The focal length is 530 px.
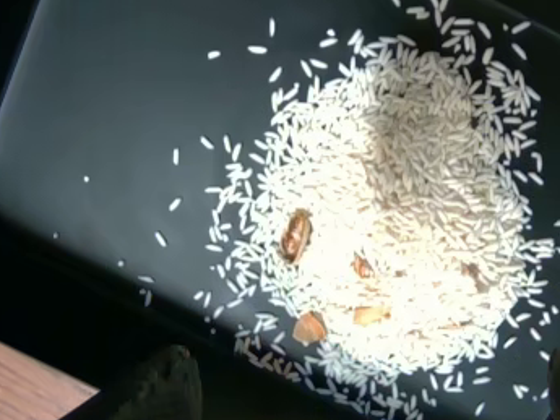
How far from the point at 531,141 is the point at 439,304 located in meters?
0.070

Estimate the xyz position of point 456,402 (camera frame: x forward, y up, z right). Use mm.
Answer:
(208, -79, 72)

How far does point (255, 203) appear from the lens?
0.680ft

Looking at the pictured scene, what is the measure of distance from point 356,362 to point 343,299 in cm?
2.8

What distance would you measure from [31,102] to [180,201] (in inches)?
2.72

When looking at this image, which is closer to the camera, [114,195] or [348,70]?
[348,70]

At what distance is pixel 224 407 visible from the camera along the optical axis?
200mm

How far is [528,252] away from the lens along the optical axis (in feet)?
0.620

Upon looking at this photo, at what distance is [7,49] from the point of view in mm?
213

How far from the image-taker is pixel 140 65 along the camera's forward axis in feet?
0.680

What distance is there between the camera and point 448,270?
192mm

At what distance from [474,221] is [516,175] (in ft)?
0.076

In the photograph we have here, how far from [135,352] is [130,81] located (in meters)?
0.103

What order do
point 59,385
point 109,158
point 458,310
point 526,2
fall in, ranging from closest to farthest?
1. point 526,2
2. point 458,310
3. point 109,158
4. point 59,385

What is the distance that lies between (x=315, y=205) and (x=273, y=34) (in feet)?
0.213

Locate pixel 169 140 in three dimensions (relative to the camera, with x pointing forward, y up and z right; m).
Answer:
(0.211, 0.027, -0.041)

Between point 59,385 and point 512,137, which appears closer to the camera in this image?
point 512,137

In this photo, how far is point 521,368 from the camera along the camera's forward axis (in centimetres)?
20.0

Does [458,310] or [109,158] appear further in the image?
[109,158]

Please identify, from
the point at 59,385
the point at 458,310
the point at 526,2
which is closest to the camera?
the point at 526,2

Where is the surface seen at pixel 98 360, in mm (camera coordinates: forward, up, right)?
(199, -53, -62)

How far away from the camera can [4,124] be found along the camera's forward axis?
22.5cm

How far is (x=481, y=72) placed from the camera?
0.180 metres
